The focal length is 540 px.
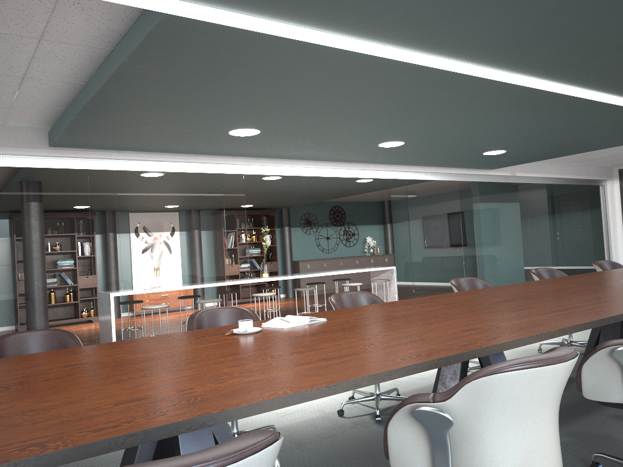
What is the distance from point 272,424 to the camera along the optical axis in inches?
132

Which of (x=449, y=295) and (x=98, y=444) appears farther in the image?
(x=449, y=295)

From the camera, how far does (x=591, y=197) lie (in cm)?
934

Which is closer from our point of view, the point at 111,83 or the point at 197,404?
the point at 197,404

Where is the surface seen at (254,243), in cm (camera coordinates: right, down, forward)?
(-129, 22, 1208)

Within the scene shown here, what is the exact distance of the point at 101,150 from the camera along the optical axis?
464cm

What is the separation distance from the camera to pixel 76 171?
4601mm

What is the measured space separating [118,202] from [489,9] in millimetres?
3579

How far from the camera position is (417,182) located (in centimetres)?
694

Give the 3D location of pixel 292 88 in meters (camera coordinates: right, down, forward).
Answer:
(-0.11, -0.86, 3.21)

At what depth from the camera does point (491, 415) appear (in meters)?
1.38

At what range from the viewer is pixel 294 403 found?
54.1 inches

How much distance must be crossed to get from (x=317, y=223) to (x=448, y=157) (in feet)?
23.2

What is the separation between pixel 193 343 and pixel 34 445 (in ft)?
3.79

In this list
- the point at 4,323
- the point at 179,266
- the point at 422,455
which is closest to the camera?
the point at 422,455

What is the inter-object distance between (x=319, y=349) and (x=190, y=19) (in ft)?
4.63

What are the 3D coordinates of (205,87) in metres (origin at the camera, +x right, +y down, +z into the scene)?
(-0.60, -0.84, 3.08)

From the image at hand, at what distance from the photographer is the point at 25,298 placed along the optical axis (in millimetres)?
4329

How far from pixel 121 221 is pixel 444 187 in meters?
4.27

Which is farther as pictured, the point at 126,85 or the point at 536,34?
the point at 126,85

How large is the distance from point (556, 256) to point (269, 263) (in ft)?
19.0

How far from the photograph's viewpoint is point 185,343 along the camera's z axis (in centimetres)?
227

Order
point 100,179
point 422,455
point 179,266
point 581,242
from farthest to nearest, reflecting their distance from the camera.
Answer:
point 581,242
point 179,266
point 100,179
point 422,455
